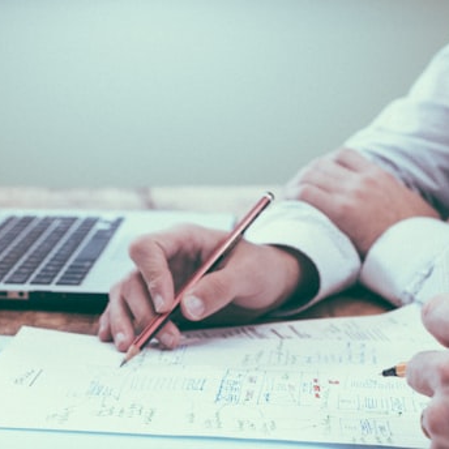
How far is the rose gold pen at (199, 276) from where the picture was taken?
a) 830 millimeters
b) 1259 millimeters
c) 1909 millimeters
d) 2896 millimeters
a)
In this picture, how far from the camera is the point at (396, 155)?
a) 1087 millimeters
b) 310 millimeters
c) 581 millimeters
a)
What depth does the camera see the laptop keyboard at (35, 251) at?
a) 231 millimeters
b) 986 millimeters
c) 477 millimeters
b)
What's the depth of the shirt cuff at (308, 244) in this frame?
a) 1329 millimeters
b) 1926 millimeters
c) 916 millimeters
c)
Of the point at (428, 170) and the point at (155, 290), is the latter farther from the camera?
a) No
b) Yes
a)
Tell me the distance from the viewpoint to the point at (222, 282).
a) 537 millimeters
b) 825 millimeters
b)
